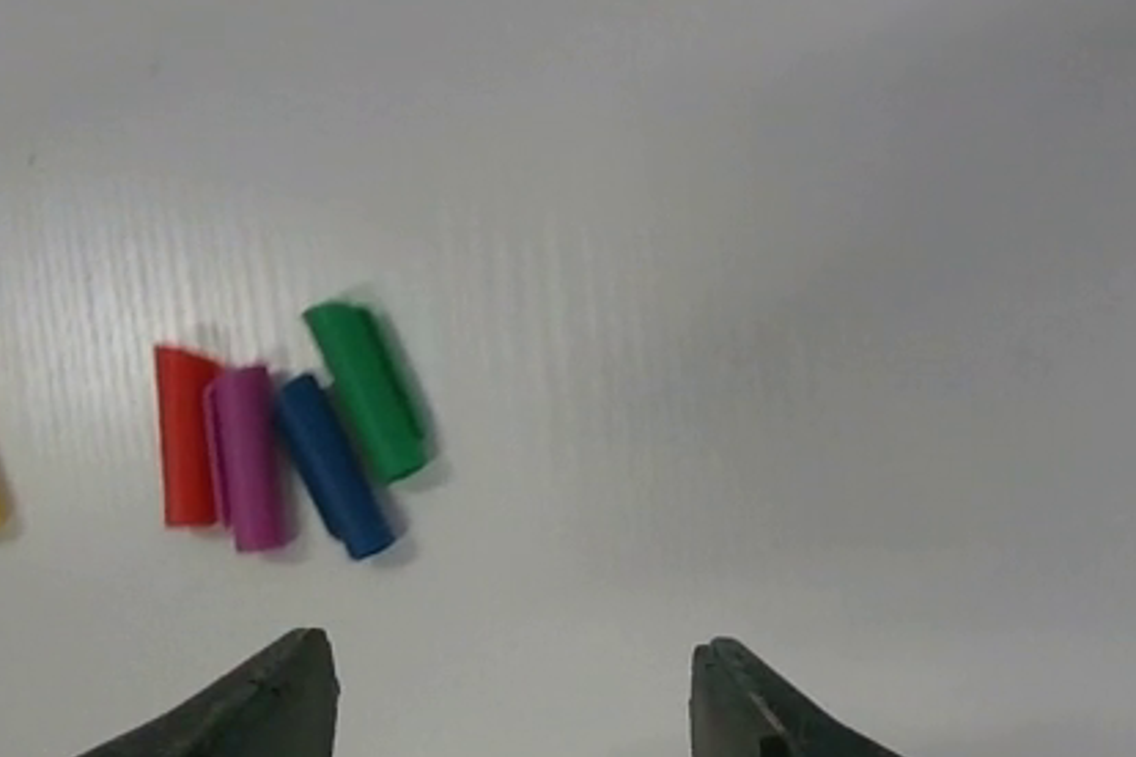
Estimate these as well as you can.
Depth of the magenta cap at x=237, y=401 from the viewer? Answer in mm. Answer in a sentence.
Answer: In this image, the depth of the magenta cap at x=237, y=401 is roughly 237mm.
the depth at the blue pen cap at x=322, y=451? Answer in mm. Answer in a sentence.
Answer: Seen from the camera, the blue pen cap at x=322, y=451 lies at a depth of 235mm.
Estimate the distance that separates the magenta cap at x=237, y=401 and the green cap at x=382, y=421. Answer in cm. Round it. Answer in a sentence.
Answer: Measured point to point, the magenta cap at x=237, y=401 and the green cap at x=382, y=421 are 3cm apart.
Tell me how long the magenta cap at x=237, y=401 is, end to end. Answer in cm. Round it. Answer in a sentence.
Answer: From one end to the other, the magenta cap at x=237, y=401 is roughly 4cm.
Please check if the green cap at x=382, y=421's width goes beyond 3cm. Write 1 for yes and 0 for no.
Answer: 0
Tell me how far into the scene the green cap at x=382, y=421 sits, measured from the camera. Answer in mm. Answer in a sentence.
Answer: Measured from the camera, the green cap at x=382, y=421 is 233mm away.
